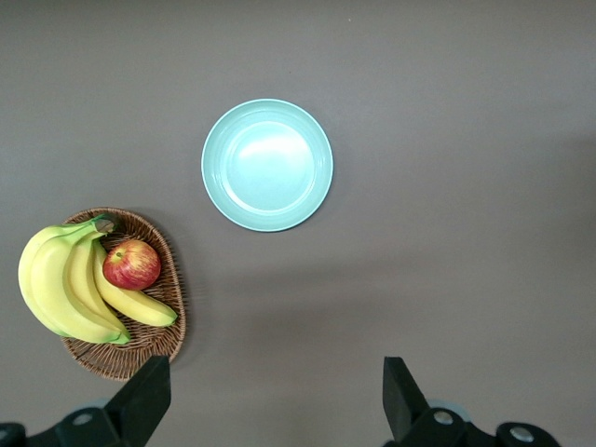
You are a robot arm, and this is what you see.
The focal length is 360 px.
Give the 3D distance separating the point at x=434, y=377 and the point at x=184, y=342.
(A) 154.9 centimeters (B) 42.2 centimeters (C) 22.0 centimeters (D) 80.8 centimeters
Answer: B
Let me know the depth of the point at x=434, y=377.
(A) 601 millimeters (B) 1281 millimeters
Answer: A
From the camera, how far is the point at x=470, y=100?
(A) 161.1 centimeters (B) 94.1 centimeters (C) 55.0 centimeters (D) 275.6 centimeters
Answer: C
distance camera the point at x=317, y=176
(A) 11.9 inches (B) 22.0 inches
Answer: B
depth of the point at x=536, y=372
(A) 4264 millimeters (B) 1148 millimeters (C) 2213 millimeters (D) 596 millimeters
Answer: D
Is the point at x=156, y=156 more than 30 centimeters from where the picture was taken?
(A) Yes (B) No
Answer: A
